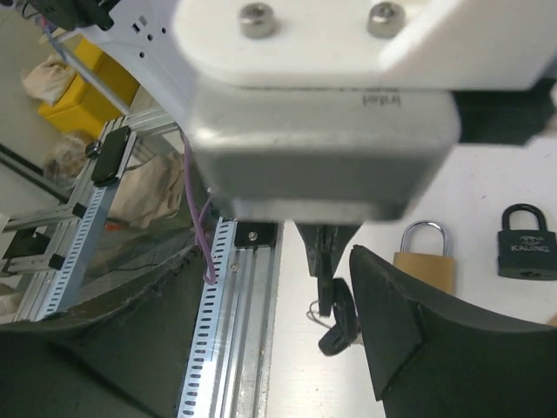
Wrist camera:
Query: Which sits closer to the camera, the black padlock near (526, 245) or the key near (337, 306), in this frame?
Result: the key
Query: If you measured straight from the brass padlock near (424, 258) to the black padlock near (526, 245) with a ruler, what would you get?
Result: 10.3 cm
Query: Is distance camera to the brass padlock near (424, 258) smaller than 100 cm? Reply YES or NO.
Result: YES
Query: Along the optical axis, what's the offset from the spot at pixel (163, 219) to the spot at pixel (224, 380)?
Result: -47.9 cm
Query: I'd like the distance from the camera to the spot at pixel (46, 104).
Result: 230.0 cm
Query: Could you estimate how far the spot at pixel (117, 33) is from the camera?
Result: 30.6 cm
